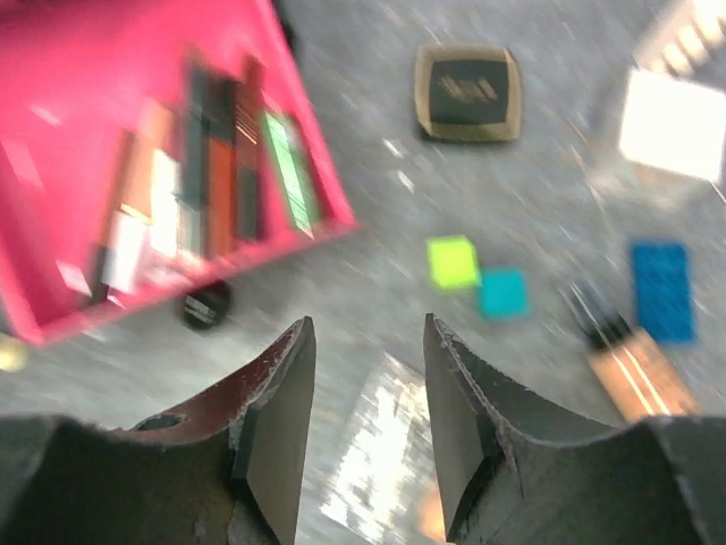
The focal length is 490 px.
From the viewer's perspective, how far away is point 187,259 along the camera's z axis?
264 mm

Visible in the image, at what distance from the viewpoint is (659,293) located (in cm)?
29.2

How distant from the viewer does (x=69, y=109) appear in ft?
0.888

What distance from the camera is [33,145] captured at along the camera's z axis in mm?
269

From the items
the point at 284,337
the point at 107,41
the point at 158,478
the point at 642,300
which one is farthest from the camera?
the point at 642,300

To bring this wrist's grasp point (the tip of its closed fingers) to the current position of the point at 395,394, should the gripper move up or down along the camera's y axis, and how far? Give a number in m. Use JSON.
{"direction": "down", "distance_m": 0.055}

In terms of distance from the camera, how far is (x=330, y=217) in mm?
260

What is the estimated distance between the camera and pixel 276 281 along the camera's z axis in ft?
1.034

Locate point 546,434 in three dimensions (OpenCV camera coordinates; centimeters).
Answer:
(2.5, 2.2, 6.5)

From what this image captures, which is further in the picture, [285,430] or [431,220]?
[431,220]

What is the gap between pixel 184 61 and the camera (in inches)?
10.58

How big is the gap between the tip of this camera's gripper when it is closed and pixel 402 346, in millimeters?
157

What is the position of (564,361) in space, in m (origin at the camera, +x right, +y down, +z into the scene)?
(0.123, 0.054, 0.296)

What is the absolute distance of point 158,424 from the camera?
72mm

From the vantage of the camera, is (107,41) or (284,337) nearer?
(284,337)

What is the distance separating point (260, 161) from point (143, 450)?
23.9cm

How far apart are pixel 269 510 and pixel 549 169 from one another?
300mm

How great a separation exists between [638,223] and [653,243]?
0.018m

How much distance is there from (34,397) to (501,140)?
1.102ft

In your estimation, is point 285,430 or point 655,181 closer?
point 285,430

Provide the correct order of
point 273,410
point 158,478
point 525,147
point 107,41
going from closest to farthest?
point 158,478, point 273,410, point 107,41, point 525,147

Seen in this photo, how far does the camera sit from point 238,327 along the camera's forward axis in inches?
12.18

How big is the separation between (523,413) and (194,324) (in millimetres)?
204

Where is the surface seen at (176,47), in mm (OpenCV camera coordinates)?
(-103, -124, 272)

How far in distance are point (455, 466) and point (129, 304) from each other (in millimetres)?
197

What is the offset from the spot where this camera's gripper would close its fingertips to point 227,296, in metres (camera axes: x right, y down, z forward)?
(-0.071, -0.005, 0.103)

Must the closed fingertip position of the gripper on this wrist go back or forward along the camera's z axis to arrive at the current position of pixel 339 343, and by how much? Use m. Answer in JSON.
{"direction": "forward", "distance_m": 0.155}
